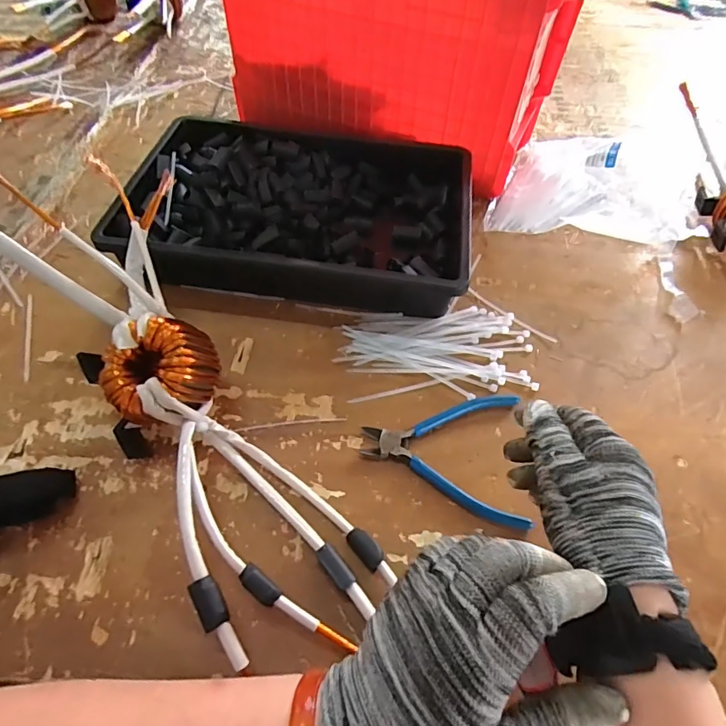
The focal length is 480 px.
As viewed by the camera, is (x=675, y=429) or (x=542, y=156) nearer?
(x=675, y=429)

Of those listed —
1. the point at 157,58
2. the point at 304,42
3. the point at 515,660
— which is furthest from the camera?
the point at 157,58

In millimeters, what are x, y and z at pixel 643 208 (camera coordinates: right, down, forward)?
(364, -201, 620)

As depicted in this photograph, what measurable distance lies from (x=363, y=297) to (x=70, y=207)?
1.264ft

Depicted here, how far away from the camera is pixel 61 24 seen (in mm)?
823

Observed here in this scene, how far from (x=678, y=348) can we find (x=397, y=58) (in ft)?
1.432

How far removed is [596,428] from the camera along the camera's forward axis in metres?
0.282

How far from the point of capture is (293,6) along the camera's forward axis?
541mm

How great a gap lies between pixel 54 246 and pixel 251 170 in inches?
9.52

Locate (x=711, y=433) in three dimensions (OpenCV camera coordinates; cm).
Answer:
(31.8, 6.5, 43.5)

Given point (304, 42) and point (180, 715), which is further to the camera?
point (304, 42)

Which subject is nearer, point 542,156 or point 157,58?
point 542,156

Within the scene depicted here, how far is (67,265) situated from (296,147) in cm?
29.6

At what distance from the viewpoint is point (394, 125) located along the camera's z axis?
599 millimetres

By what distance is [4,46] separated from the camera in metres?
0.812

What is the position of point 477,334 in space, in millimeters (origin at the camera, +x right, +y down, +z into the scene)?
(116, -29, 485)

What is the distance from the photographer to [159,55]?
827mm

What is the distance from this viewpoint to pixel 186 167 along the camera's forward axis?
0.558 m

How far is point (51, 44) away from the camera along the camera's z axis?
2.684 ft

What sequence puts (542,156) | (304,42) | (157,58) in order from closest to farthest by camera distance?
(304,42) → (542,156) → (157,58)

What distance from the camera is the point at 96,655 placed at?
313 millimetres

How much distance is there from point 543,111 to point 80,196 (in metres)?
0.694

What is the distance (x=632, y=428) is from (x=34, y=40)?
108.6cm
